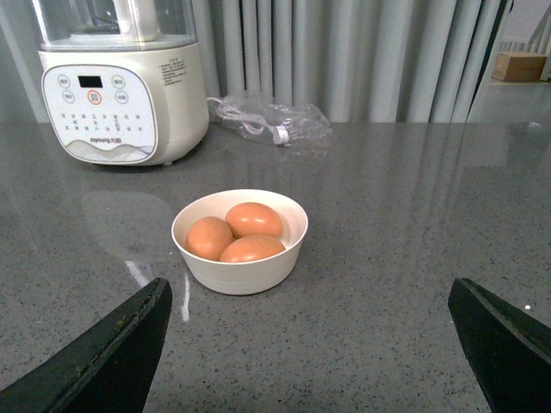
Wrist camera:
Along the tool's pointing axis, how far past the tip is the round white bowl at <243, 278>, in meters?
0.125 meters
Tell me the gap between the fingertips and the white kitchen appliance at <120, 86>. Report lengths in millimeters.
418 millimeters
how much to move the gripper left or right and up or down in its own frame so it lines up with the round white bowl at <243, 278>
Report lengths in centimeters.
left by 3.4 centimeters; down by 10.6 centimeters
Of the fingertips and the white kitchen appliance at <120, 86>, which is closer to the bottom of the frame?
the fingertips
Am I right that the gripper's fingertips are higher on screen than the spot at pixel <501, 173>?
no
